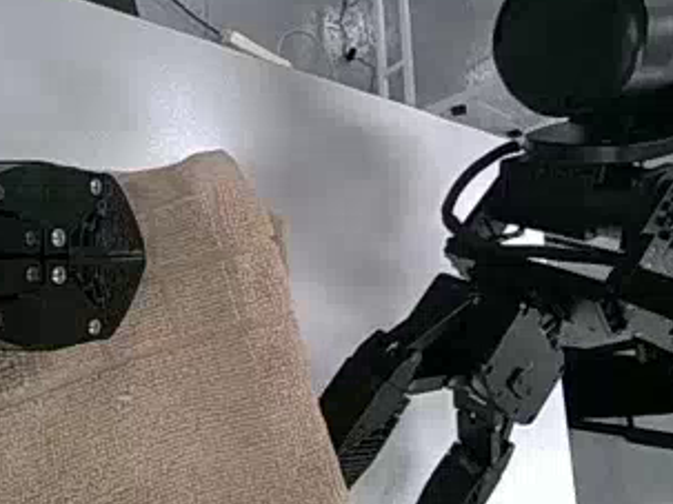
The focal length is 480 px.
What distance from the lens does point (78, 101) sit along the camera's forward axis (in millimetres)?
224

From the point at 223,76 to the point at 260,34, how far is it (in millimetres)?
1186

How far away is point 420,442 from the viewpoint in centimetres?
34.4

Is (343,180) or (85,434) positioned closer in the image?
(85,434)

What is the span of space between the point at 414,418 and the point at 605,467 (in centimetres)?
255.2

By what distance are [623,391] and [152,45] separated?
1.936 m

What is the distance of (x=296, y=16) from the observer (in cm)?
143.6

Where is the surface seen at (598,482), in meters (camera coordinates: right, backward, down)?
(1.225, -2.326, 1.086)

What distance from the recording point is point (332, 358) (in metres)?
0.303

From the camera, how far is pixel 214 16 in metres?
1.246

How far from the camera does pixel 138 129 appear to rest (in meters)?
0.241

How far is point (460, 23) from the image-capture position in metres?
2.039

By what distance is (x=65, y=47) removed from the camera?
0.223m

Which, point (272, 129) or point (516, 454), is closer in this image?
point (272, 129)

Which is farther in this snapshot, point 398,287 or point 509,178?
point 398,287

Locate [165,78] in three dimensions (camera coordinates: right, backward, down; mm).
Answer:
(-93, -256, -94)

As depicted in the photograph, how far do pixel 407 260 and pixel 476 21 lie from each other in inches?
82.64
